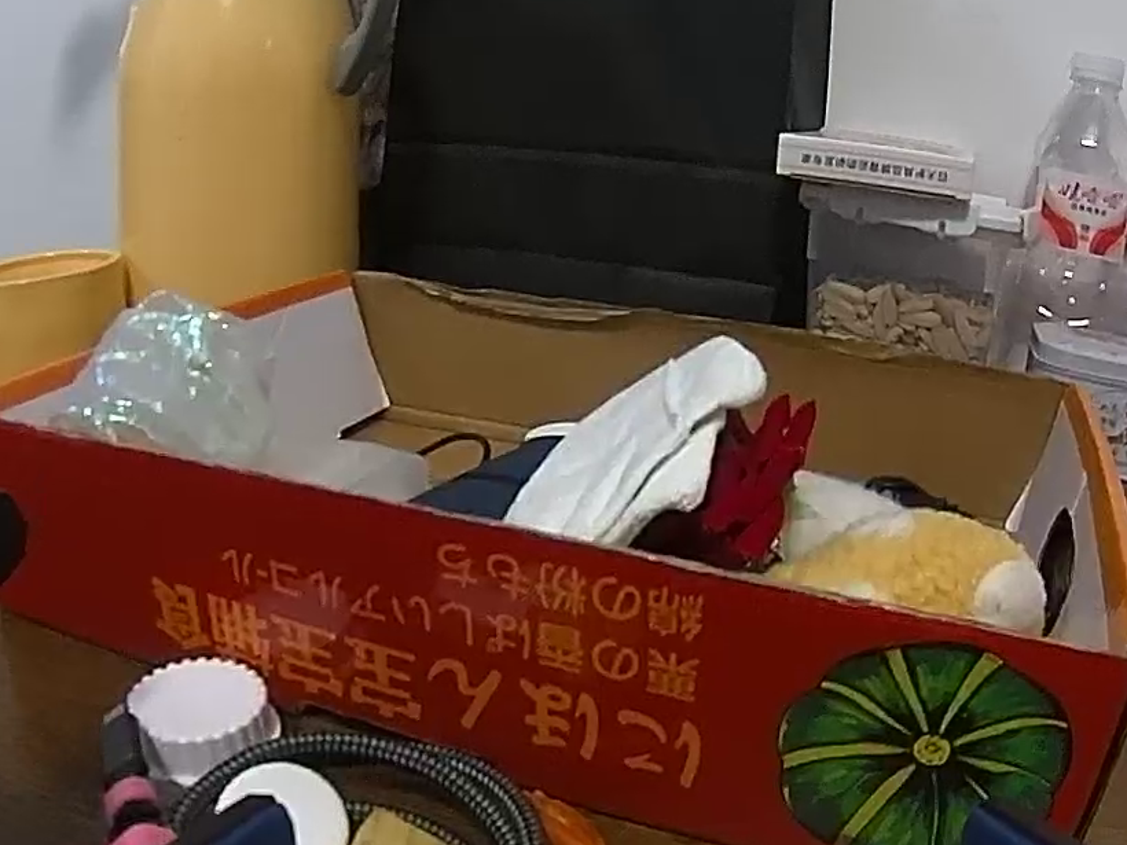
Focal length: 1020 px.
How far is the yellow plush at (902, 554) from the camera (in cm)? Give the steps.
Real span ≈ 5.7 cm
Endpoints: (824, 538), (1041, 584)
Span in pixels = √((1041 − 824)² + (584 − 538)²) = 222 px
Distance from the camera = focal length × real span ÷ span in pixels = 1020 × 5.7 ÷ 222 = 26.2 cm
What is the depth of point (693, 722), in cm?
21.3
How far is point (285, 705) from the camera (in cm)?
25.7
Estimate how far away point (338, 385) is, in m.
0.443
